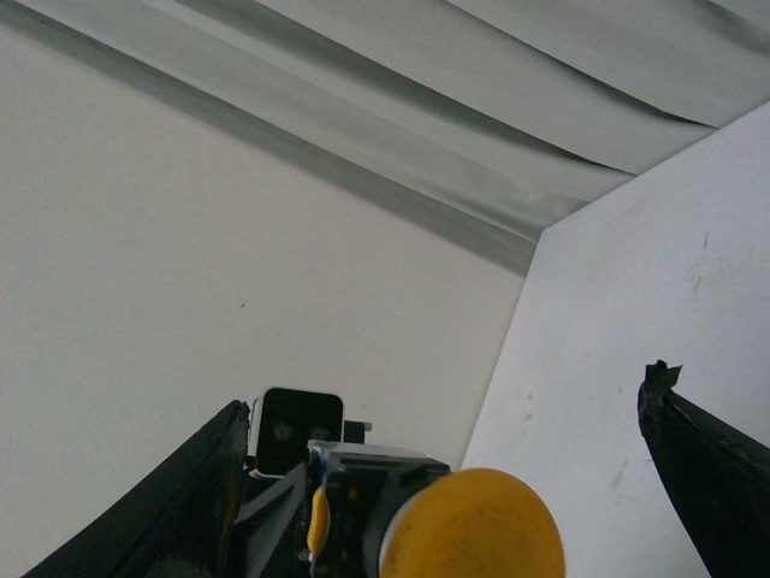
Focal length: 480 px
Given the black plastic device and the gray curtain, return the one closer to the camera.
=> black plastic device
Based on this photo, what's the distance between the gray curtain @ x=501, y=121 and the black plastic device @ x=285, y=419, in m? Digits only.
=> 0.472
